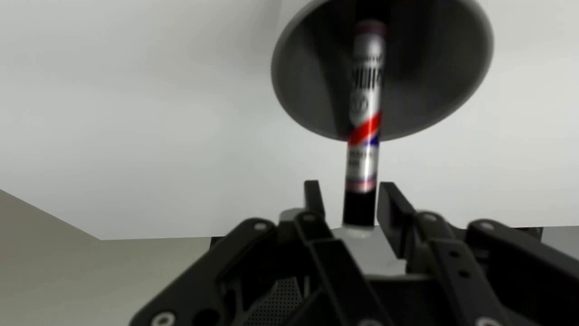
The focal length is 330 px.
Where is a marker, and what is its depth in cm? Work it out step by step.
Location: (374, 35)
Edges: (349, 116), (381, 118)
Apparent span = √((381 - 349)² + (118 - 116)²) = 32 px
Physical span ≈ 1.6 cm
Distance = focal length · physical span / apparent span = 330 · 1.6 / 32 = 16.5 cm
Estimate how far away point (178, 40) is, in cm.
27.9
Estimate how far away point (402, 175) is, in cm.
44.0
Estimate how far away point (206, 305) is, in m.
0.08
